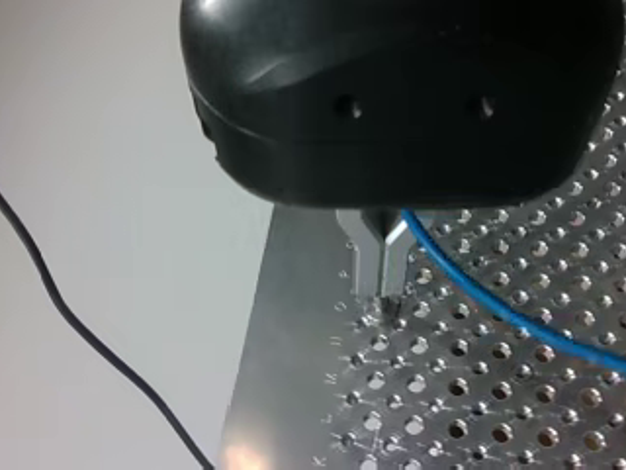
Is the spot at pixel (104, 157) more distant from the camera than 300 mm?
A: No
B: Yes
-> B
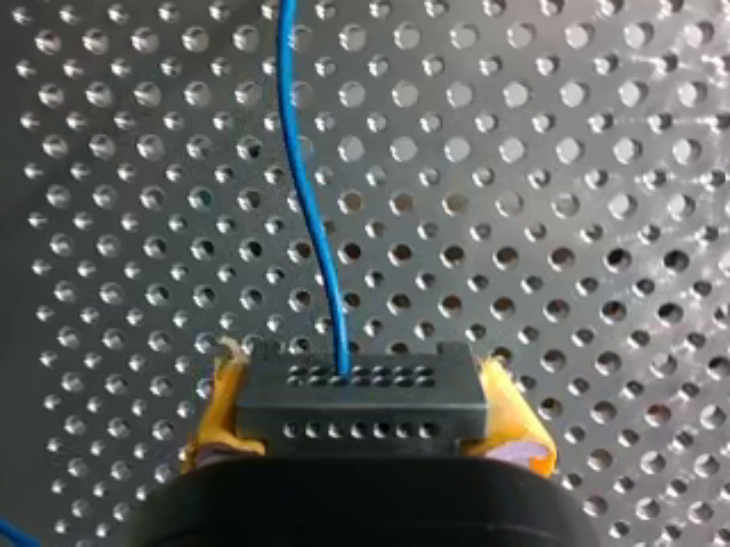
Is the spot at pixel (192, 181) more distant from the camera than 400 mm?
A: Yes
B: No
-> B
